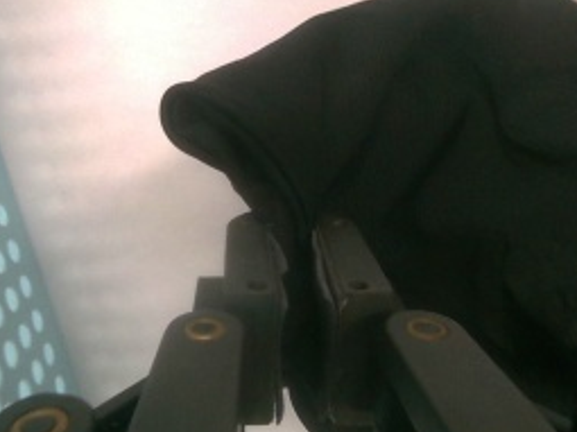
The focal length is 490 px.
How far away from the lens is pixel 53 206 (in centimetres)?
20.7

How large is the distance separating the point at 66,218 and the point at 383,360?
17.6cm

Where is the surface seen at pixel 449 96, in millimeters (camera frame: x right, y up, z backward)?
(63, 48, -204)

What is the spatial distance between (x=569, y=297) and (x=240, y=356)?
189 mm

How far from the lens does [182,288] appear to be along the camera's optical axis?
224 millimetres

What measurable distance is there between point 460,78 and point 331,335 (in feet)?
0.517

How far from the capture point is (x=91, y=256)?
21.4cm

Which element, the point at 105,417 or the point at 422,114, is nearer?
the point at 105,417

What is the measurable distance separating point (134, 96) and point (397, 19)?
110 millimetres

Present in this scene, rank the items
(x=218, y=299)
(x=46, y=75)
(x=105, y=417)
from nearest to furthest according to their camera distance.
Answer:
1. (x=105, y=417)
2. (x=218, y=299)
3. (x=46, y=75)

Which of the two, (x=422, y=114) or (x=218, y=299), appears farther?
(x=422, y=114)

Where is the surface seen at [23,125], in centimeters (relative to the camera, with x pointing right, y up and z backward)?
(-11.3, 3.9, -19.9)

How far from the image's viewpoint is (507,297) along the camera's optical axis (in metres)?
0.210

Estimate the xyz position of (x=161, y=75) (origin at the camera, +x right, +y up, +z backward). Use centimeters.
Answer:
(-5.4, 6.0, -20.6)

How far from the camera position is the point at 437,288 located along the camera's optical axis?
0.672ft

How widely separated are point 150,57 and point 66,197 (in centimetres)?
7.1

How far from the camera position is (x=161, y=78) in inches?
8.13

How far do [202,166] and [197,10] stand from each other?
0.066m

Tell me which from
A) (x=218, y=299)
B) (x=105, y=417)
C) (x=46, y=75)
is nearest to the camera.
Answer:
(x=105, y=417)

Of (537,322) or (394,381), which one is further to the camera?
(537,322)

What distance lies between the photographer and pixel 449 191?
205 millimetres

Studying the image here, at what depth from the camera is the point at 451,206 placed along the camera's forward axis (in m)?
0.205

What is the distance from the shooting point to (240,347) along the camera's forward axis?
0.068 meters
